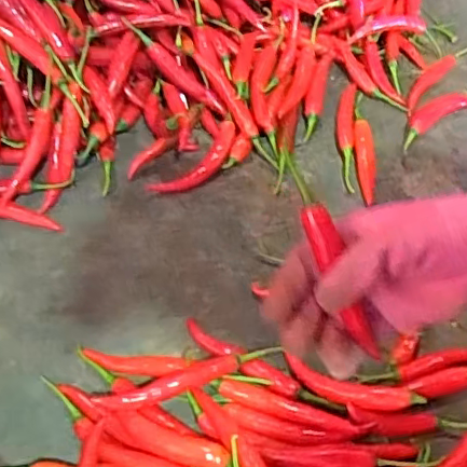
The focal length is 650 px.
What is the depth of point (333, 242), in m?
0.375
